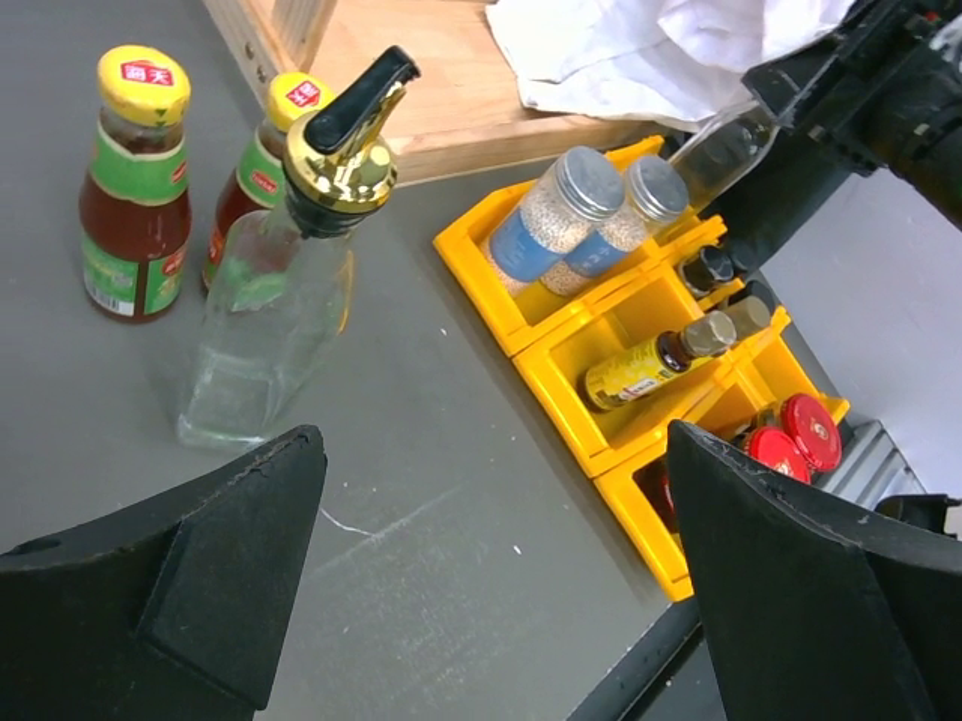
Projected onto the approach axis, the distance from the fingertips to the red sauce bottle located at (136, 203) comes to 15.5 centimeters.
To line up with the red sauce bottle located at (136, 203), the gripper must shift left.
